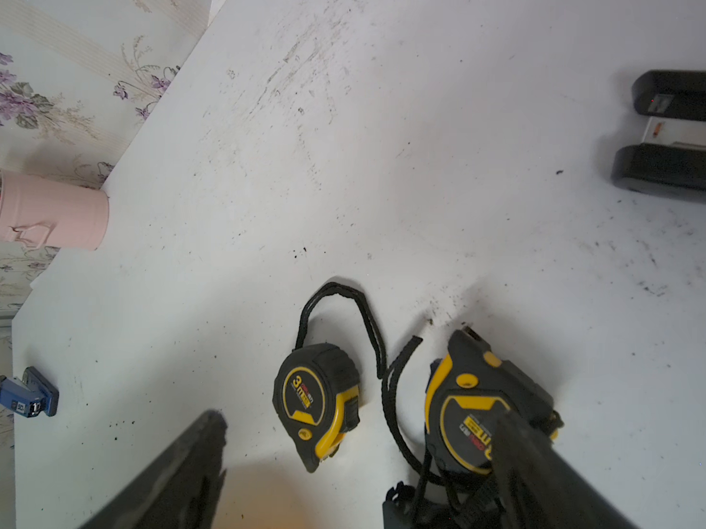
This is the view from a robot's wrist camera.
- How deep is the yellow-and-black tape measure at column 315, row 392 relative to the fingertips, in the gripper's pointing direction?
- About 9.1 centimeters.
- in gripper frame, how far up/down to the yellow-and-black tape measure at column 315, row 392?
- Down 9.2 centimeters.
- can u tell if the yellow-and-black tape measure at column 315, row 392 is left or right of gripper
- Left.
